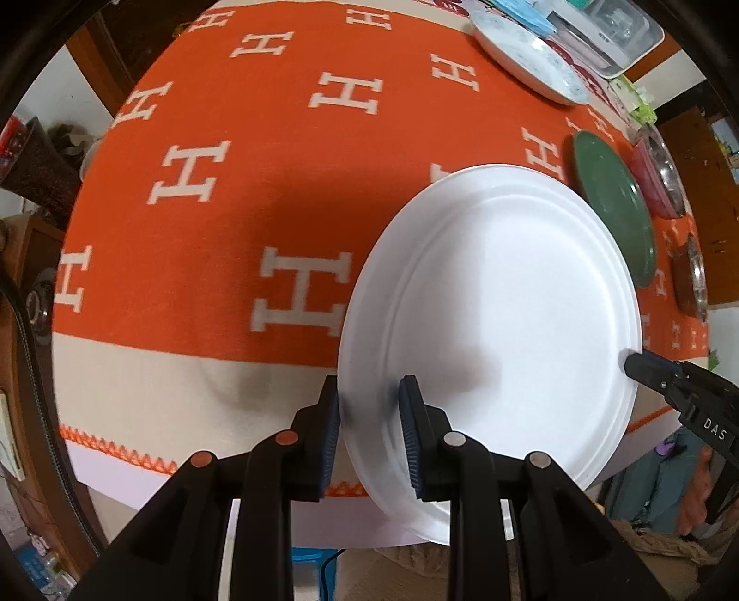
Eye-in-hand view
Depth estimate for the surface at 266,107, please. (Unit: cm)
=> 14.3
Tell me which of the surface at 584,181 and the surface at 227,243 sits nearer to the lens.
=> surface at 227,243
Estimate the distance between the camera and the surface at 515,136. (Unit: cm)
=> 18.2
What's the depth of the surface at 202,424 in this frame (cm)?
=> 12.2
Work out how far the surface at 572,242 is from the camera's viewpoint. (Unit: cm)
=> 15.1
